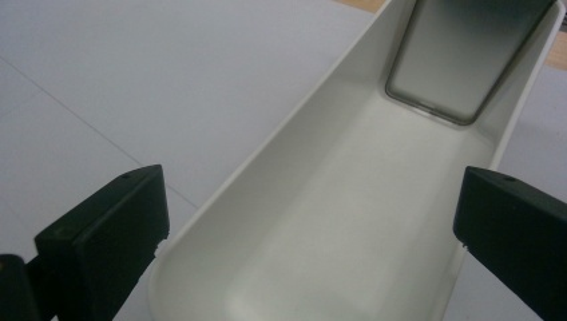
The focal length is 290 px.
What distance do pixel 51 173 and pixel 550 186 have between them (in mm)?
412

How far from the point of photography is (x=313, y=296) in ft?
0.62

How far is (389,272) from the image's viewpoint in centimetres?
19.4

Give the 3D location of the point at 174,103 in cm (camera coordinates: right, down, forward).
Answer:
(-11.0, -5.7, 29.5)

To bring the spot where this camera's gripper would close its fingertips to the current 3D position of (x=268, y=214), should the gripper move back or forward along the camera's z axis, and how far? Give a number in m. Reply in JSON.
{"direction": "forward", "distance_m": 0.085}

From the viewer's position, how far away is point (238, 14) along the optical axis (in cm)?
37.1

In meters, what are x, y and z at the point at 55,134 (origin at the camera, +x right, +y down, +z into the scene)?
(-0.225, -0.025, 0.286)

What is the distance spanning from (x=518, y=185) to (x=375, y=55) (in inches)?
6.76

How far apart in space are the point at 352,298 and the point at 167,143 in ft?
0.66

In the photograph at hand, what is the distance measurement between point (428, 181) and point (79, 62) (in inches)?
15.68

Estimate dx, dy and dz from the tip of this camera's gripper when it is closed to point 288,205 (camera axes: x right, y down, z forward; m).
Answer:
(-0.005, 0.027, 0.103)

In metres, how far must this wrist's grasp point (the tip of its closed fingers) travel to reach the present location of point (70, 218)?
0.07

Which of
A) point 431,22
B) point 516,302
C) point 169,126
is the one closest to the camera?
point 516,302

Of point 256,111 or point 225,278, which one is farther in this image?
point 256,111

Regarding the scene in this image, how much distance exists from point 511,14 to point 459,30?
0.101ft

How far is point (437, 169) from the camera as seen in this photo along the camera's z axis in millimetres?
230

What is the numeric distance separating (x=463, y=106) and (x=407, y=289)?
156 mm

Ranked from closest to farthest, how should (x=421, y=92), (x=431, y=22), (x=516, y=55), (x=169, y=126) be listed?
(x=516, y=55)
(x=431, y=22)
(x=421, y=92)
(x=169, y=126)

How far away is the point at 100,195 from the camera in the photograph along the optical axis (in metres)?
0.07

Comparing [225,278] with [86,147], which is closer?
[225,278]

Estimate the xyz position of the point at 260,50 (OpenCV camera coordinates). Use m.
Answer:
(-0.026, -0.125, 0.330)

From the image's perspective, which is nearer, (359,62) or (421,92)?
(359,62)

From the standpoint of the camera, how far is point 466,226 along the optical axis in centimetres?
8.8

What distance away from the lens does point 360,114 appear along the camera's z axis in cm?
25.8

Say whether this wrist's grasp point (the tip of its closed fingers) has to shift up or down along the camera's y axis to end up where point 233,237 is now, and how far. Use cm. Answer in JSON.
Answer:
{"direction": "down", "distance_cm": 3.8}

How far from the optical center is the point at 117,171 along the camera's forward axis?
255 mm

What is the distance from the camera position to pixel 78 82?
0.33 meters
